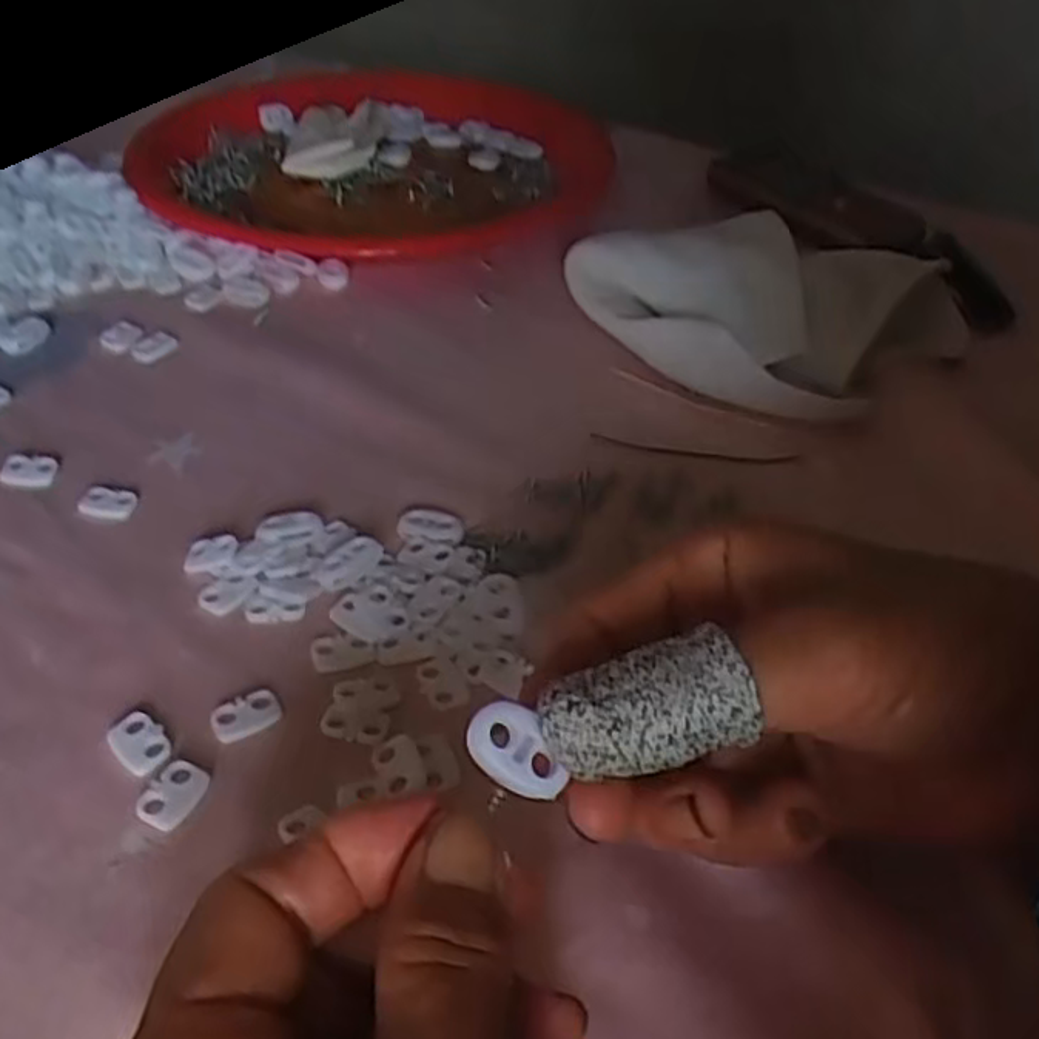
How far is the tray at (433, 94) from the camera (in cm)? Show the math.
Endpoints: (122, 165), (616, 165)
Actual size ≈ 26.9 cm
Size in the image = 616 - 122 = 494 px
Focal length ≈ 990 px
Distance = focal length * actual size / size in the image = 990 * 26.9 / 494 = 53.9 cm
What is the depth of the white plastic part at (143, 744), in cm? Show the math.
Endpoints: (120, 719), (160, 766)
Actual size ≈ 1.7 cm
Size in the image = sqrt((160 - 120)^2 + (766 - 719)^2) = 62 px
Distance = focal length * actual size / size in the image = 990 * 1.7 / 62 = 27.1 cm
